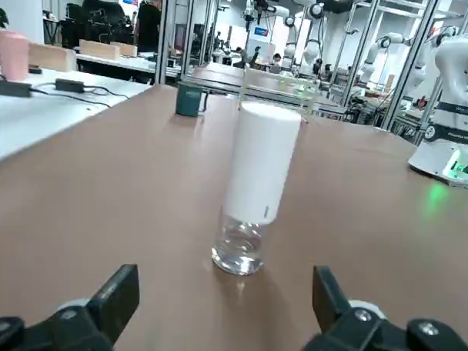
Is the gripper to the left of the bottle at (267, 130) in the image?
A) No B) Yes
B)

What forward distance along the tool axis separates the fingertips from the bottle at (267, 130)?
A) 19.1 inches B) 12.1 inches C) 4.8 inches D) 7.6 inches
C)

